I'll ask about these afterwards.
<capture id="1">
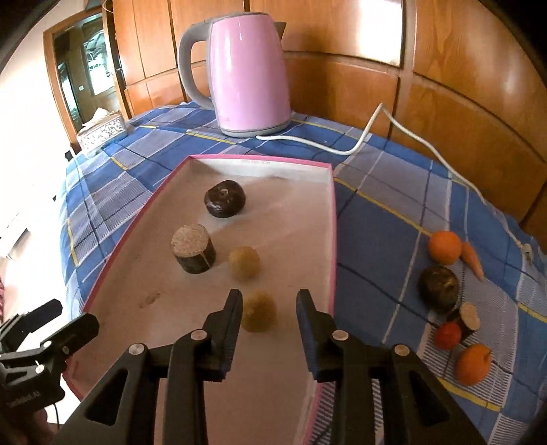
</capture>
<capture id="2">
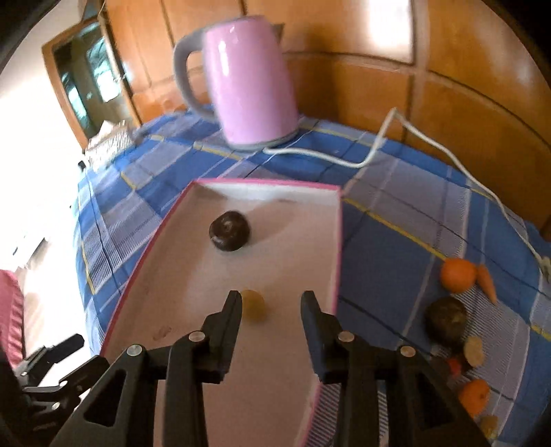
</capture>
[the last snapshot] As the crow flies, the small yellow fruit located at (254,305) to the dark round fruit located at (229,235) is 0.07 m.
